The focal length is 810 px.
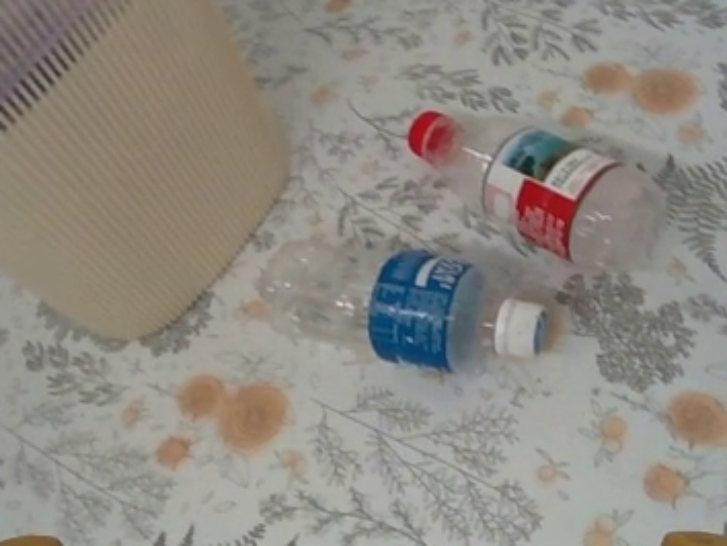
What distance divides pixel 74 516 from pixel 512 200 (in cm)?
33.0

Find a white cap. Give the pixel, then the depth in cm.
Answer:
(520, 329), 42.6 cm

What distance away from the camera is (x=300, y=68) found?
66.3 cm

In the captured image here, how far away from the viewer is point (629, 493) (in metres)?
0.406

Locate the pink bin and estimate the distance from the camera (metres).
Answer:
(9, 58), 0.377 metres

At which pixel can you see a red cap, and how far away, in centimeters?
(428, 136), 52.9 centimeters

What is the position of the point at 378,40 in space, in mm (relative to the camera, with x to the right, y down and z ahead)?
(12, -187, 652)

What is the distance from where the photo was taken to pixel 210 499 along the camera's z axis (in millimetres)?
476

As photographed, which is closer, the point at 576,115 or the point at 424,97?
the point at 576,115

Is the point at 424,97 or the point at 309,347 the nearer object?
the point at 309,347

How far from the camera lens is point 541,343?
436mm

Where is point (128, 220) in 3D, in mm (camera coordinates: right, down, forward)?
(-140, -31, 480)

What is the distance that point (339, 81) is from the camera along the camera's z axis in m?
0.641

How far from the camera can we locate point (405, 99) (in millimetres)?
606

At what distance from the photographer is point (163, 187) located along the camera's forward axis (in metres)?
0.490

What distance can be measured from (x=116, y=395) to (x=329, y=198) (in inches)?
7.86

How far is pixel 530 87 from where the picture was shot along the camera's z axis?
1.881 ft

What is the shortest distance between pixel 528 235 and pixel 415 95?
7.43 inches

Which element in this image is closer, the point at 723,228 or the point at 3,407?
the point at 723,228

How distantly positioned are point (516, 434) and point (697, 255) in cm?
14.8
